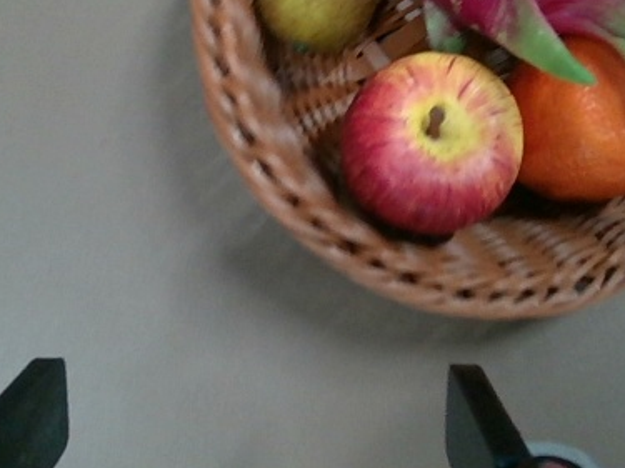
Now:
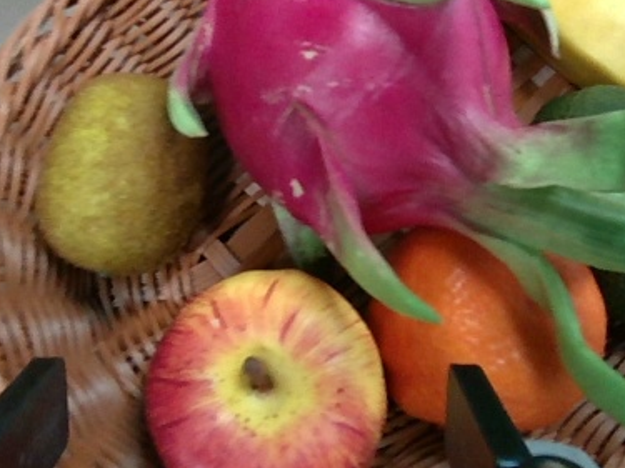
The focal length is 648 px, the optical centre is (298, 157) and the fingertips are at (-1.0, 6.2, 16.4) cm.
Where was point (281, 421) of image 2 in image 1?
[454, 153]
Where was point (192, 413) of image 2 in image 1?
[391, 140]
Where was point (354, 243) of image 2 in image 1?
[533, 27]
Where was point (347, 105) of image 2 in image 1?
out of view
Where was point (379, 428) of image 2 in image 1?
[517, 170]
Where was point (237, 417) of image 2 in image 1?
[422, 146]
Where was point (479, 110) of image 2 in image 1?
out of view
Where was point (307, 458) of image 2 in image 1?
[472, 178]
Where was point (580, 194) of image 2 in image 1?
out of view
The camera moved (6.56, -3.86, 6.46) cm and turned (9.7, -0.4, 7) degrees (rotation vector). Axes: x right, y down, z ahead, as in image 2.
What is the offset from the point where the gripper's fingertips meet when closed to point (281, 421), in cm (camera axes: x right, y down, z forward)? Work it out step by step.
In image 1: (454, 153)
Lens distortion: small
Corrected for the turn = (454, 153) rotated by (-9.7, 0.4, -7) degrees = (466, 244)
Shift in x = 466 - 281 = 185 px
Pixels from centre = 466 - 298 = 168 px
Depth = (focal length * move right - pixels from centre * move ahead) / shift = (648 * 6.56 - 168 * 6.46) / 185 = (4250.88 - 1085.28) / 185 = 3165.6 / 185 = 17.1 cm
Right of the camera = (x - centre x) * depth / focal length = (281 - 298) * 17.1 / 648 = -0.4 cm
Down from the camera = (y - centre y) * depth / focal length = (421 - 157) * 17.1 / 648 = 7.0 cm
Offset = (right, down, depth) - fingertips = (-0.4, 7.0, 17.1) - (-1.0, 6.2, 16.4) = (0.6, 0.8, 0.7) cm
Between the fingers? maybe
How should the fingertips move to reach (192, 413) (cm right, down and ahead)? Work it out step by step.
In image 1: (391, 140)
Lens distortion: small
Corrected for the turn = (391, 140) rotated by (-9.7, 0.4, -7) degrees = (400, 238)
Shift in x = 400 - 192 = 208 px
Pixels from centre = 400 - 298 = 102 px
Depth = (focal length * move right - pixels from centre * move ahead) / shift = (648 * 6.56 - 102 * 6.46) / 208 = (4250.88 - 658.92) / 208 = 3591.96 / 208 = 17.3 cm
Right of the camera = (x - centre x) * depth / focal length = (192 - 298) * 17.3 / 648 = -2.8 cm
Down from the camera = (y - centre y) * depth / focal length = (413 - 157) * 17.3 / 648 = 6.8 cm
Offset = (right, down, depth) - fingertips = (-2.8, 6.8, 17.3) - (-1.0, 6.2, 16.4) = (-1.8, 0.6, 0.9) cm
Between the fingers? maybe
